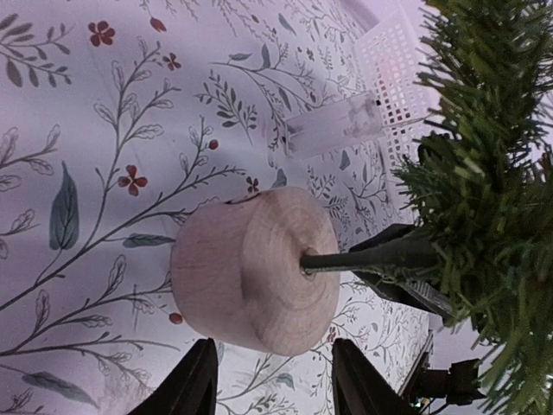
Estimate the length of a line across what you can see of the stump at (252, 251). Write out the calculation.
True span ≈ 6.5 cm
Edge pixels: (249, 197), (260, 351)
Span in pixels = √((260 − 249)² + (351 − 197)²) = 154 px
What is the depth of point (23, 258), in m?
0.08
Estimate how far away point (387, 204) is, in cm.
42.5
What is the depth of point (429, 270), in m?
0.10
